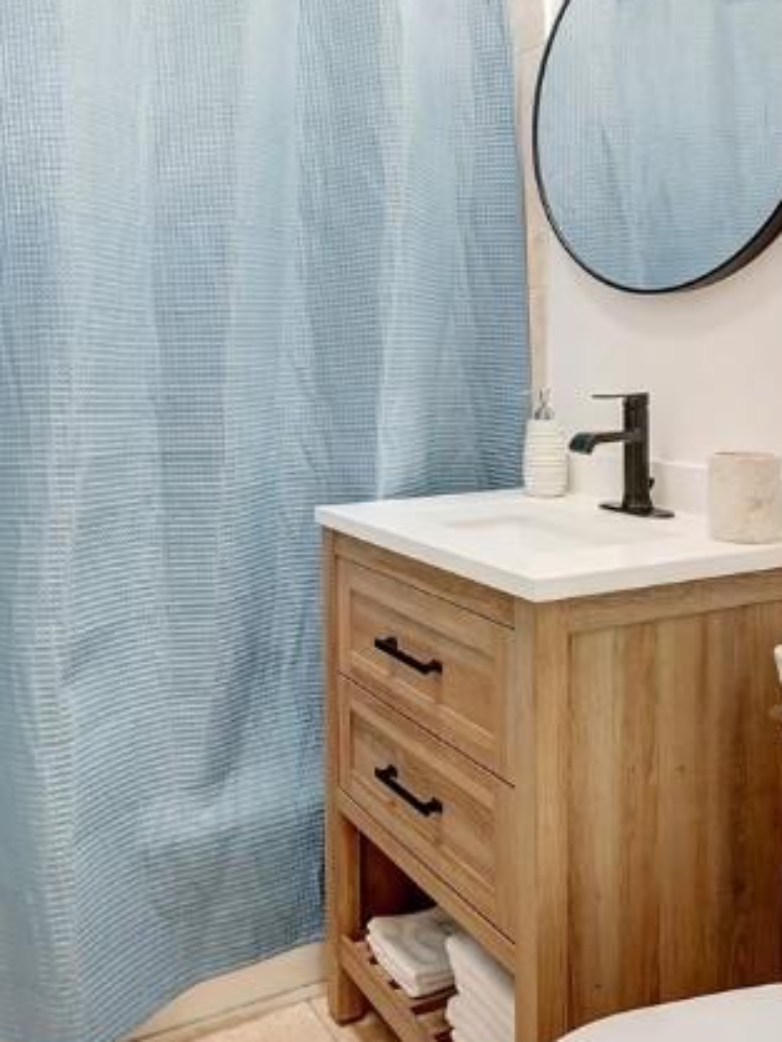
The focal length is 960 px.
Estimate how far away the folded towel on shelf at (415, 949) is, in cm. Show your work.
Endpoints: (414, 912), (414, 1001)
Real size ≈ 14.8 cm
Size in the image = 1001 - 912 = 89 px
Distance from the camera = focal length * real size / size in the image = 960 * 14.8 / 89 = 159.6 cm
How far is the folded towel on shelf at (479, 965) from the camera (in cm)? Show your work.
Endpoints: (445, 941), (511, 999)
Real size ≈ 12.6 cm
Size in the image = sqrt((511 - 445)^2 + (999 - 941)^2) = 88 px
Distance from the camera = focal length * real size / size in the image = 960 * 12.6 / 88 = 137.5 cm
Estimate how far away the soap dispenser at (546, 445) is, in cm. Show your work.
Endpoints: (544, 391), (547, 499)
Real size ≈ 19.1 cm
Size in the image = sqrt((547 - 544)^2 + (499 - 391)^2) = 108 px
Distance from the camera = focal length * real size / size in the image = 960 * 19.1 / 108 = 169.8 cm
